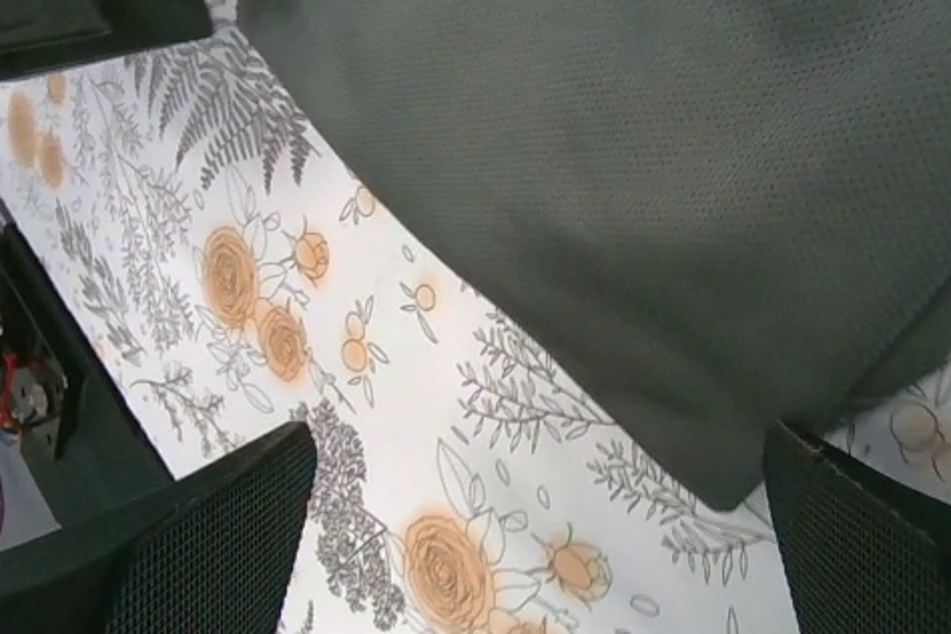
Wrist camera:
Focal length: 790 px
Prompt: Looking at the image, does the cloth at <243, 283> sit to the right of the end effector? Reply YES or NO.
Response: NO

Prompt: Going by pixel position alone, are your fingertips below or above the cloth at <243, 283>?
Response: below

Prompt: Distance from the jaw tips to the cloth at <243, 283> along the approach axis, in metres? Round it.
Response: 0.13

